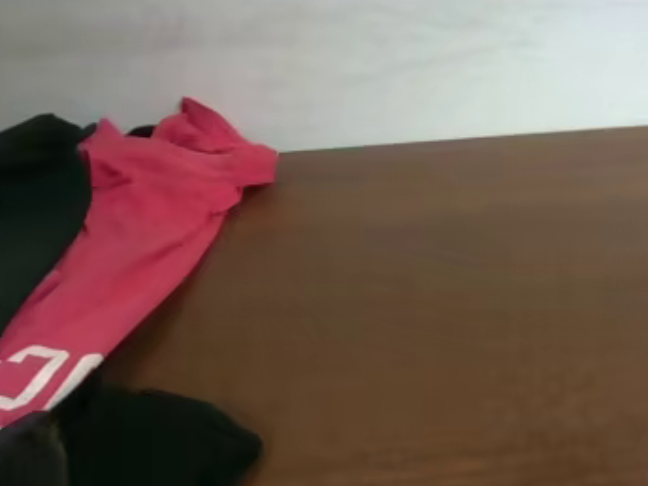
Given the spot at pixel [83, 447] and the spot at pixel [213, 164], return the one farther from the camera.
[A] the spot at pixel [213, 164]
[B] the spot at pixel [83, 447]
[A] the spot at pixel [213, 164]
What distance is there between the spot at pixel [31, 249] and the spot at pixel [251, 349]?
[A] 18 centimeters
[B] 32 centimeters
[A] 18 centimeters
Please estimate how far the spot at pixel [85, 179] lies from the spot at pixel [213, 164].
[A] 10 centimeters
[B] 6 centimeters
[A] 10 centimeters
